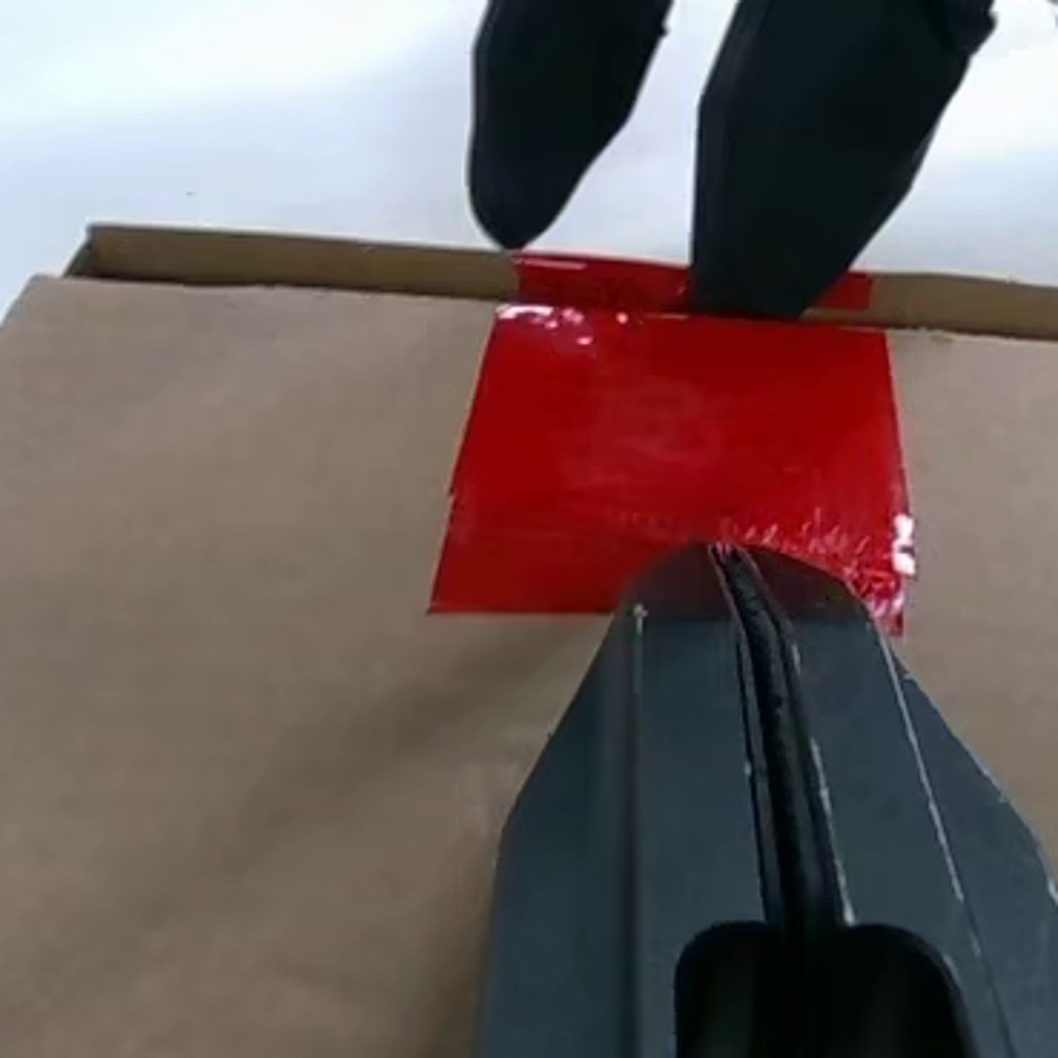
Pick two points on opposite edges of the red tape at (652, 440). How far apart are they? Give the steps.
Physical size ≈ 4.4 cm
Edges: (465, 431), (901, 453)
Apparent size = sqrt((901 - 465)^2 + (453 - 431)^2) = 437 px
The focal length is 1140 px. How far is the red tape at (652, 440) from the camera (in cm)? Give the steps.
Depth = focal length * physical size / apparent size = 1140 * 4.4 / 437 = 11.5 cm
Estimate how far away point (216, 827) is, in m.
0.090
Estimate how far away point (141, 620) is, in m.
0.102
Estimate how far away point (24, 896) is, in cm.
8.6
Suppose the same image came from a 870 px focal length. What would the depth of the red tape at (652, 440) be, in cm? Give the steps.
Depth = focal length * physical size / apparent size = 870 * 4.4 / 437 = 8.8 cm
